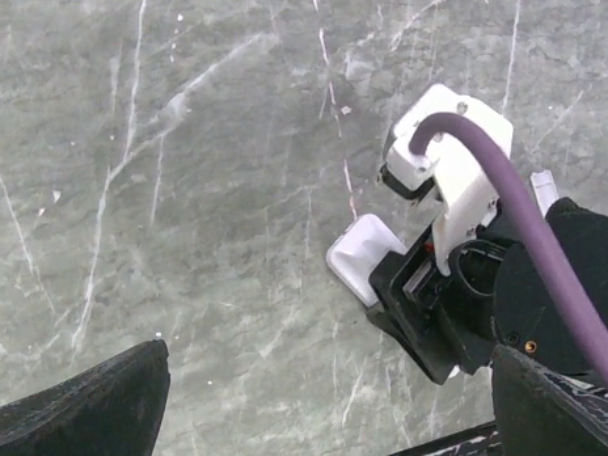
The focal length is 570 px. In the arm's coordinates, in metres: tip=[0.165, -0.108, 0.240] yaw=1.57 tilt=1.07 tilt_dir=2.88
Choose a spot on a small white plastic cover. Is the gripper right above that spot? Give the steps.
Small white plastic cover: at (354, 256)
Going straight down, the gripper lands at: (186, 357)
Error right in the picture: about 0.109 m
Error up in the picture: about 0.072 m
Picture right, in the arm's axes = (cos(yaw), sin(yaw)) = (cos(1.57), sin(1.57)) = (0.001, 1.000)
Picture up, in the arm's axes = (-sin(yaw), cos(yaw)) = (-1.000, 0.001)
Move = error right * picture right + error up * picture up = 0.109 * (0.001, 1.000) + 0.072 * (-1.000, 0.001) = (-0.072, 0.109) m
New position = tip + move = (0.165, -0.108) + (-0.072, 0.109) = (0.093, 0.001) m
Length of the move = sqrt((-0.072)^2 + 0.109^2) = 0.131 m
Lined up (within 0.02 m)? 0.131 >= 0.02, so no
